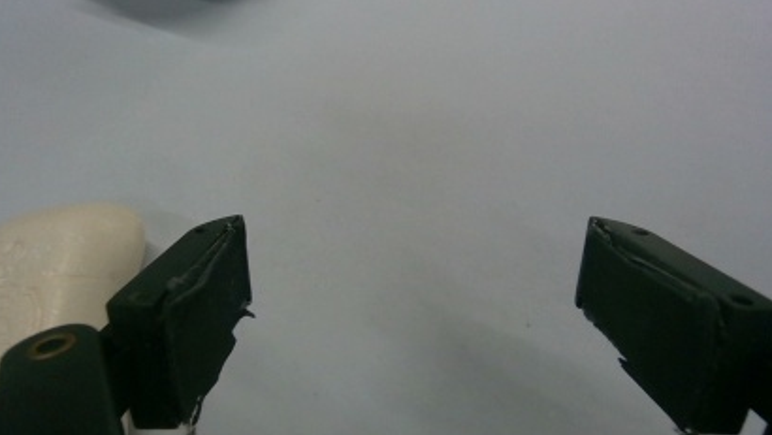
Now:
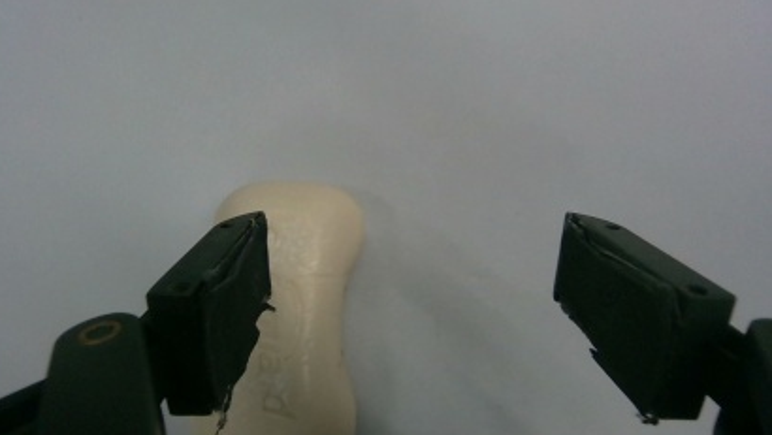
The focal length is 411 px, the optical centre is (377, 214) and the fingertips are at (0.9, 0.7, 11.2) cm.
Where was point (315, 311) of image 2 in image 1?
[60, 312]
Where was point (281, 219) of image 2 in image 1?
[31, 231]
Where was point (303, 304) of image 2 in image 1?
[44, 308]
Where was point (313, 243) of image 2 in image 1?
[62, 247]
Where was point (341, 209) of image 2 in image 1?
[104, 215]
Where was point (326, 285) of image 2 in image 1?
[77, 285]
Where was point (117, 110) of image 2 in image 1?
out of view
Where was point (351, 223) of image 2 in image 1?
[116, 225]
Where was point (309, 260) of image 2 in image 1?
[56, 264]
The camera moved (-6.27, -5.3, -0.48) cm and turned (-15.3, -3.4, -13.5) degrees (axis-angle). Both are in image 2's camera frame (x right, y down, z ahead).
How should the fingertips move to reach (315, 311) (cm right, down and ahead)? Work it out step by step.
Match in image 1: (60, 312)
Lens distortion: small
With the camera's turn undone = (60, 312) rotated by (15.3, 3.4, 13.5) degrees = (97, 130)
Disparity in x = 97 - 315 = -218 px
Pixels from centre = 97 - 377 = -280 px
Depth = (focal length * move right - pixels from centre * move ahead) / disparity = (411 * (-6.27) - (-280) * (-0.48)) / (-218) = (-2576.97 - 134.4) / (-218) = -2711.37 / (-218) = 12.4 cm
Right of the camera = (x - centre x) * depth / focal length = (315 - 377) * 12.4 / 411 = -1.9 cm
Down from the camera = (y - centre y) * depth / focal length = (311 - 214) * 12.4 / 411 = 2.9 cm
From the fingertips = (right, down, depth) - fingertips = (-1.9, 2.9, 12.4) - (0.9, 0.7, 11.2) = (-2.8, 2.2, 1.2) cm
Would the fingertips close on that exact spot? no
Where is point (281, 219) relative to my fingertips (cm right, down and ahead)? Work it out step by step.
Match in image 1: (31, 231)
Lens distortion: small
With the camera's turn undone = (31, 231) rotated by (15.3, 3.4, 13.5) degrees = (73, 42)
Disparity in x = 73 - 281 = -208 px
Pixels from centre = 73 - 377 = -304 px
Depth = (focal length * move right - pixels from centre * move ahead) / disparity = (411 * (-6.27) - (-304) * (-0.48)) / (-208) = (-2576.97 - 145.92) / (-208) = -2722.89 / (-208) = 13.1 cm
Right of the camera = (x - centre x) * depth / focal length = (281 - 377) * 13.1 / 411 = -3.1 cm
Down from the camera = (y - centre y) * depth / focal length = (219 - 214) * 13.1 / 411 = 0.2 cm
From the fingertips = (right, down, depth) - fingertips = (-3.1, 0.2, 13.1) - (0.9, 0.7, 11.2) = (-4.0, -0.5, 1.9) cm
Would the fingertips close on that exact spot? no
